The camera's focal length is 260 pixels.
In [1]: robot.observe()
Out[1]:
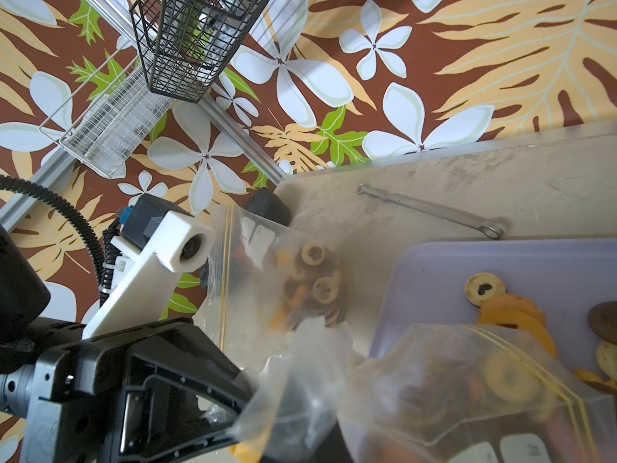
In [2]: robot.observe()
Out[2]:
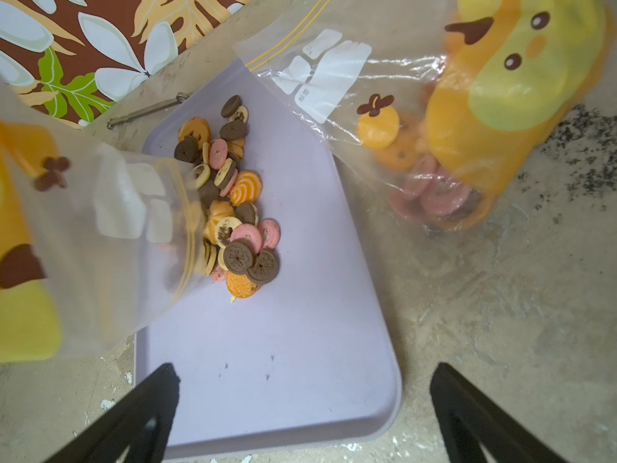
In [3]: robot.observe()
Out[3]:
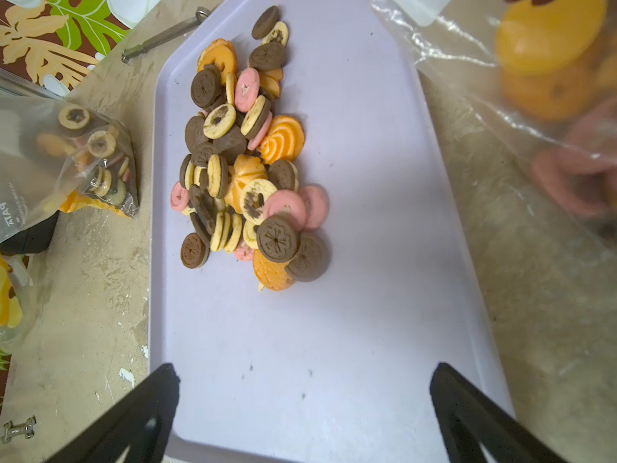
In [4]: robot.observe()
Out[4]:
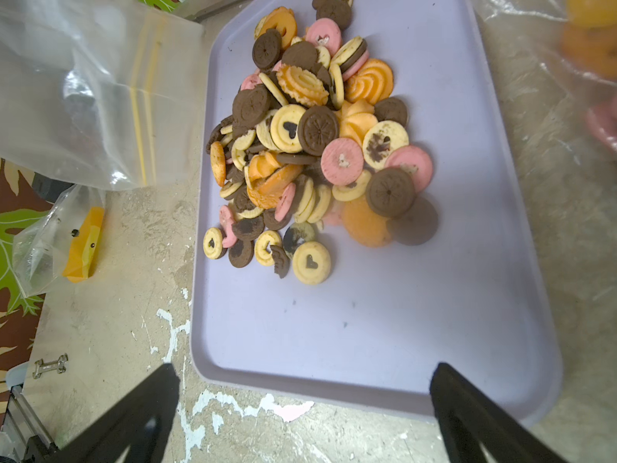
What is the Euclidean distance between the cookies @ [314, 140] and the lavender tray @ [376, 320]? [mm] Estimated: 121 millimetres.
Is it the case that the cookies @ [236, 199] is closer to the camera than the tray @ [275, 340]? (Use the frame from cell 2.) no
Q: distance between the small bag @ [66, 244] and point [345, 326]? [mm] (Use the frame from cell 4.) It's about 450 millimetres.
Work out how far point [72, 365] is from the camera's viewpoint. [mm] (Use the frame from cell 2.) Estimated at 358 millimetres.
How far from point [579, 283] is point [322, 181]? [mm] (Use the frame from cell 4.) It's about 156 millimetres.
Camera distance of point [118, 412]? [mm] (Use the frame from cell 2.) Approximately 69 millimetres.
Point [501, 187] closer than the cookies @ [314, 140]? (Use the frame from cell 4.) yes
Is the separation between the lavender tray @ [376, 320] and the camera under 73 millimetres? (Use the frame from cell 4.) no
